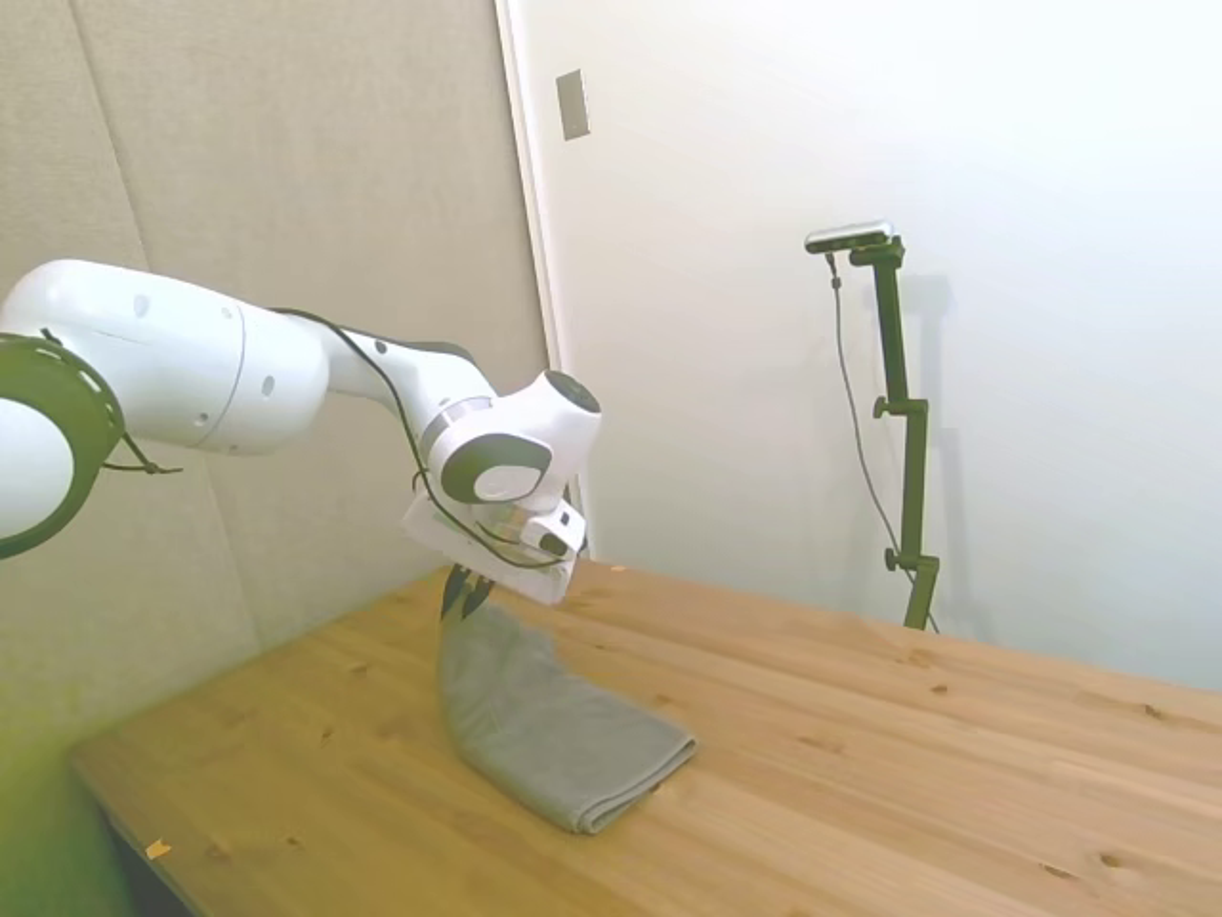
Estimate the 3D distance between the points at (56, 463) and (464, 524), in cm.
47.7
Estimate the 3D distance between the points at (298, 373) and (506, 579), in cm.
39.4
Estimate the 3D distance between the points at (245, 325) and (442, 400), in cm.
22.3
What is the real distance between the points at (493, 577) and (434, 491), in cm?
12.5
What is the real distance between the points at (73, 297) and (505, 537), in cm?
45.2
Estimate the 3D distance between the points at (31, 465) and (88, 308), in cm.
11.5
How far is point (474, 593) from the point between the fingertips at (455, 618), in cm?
5.9
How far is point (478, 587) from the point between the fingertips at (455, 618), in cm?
6.9
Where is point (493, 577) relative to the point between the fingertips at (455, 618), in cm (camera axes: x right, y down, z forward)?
5.4, -5.6, -4.9
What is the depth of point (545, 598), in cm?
85.4
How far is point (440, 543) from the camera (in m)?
0.838
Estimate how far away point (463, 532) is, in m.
0.829
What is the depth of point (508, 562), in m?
0.838
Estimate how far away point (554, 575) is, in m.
0.838
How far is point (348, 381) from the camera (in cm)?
67.8
